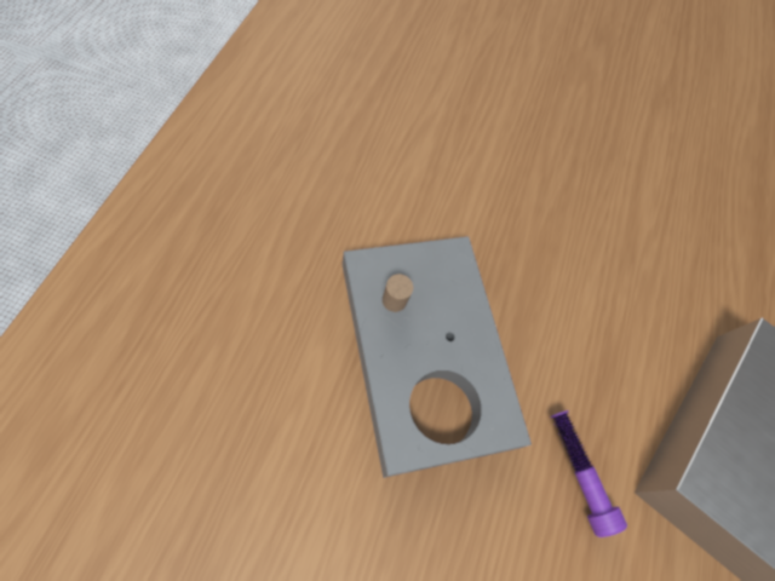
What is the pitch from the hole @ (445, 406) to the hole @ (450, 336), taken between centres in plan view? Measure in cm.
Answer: 3
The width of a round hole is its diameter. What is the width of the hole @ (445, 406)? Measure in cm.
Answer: 4
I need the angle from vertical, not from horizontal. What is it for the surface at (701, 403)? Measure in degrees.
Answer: 0
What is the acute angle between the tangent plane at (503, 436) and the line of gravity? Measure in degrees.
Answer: 90
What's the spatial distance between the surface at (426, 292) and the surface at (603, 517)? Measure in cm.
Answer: 13
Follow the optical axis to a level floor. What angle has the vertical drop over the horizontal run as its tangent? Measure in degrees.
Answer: 65
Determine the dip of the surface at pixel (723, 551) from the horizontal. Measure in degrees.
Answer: 90
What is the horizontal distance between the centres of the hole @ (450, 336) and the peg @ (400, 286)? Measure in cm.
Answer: 3
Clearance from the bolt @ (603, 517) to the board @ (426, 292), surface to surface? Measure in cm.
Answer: 2
